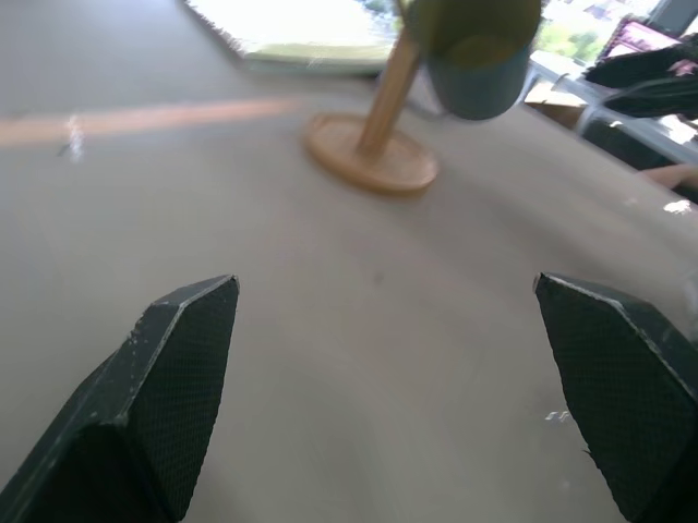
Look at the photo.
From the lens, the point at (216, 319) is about 8.7 centimeters away.
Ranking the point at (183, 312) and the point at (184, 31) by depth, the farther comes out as the point at (184, 31).
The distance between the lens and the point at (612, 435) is 7.0 centimeters.
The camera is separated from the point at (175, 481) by 6.6 centimeters.
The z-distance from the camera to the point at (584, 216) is 45.1 centimeters.
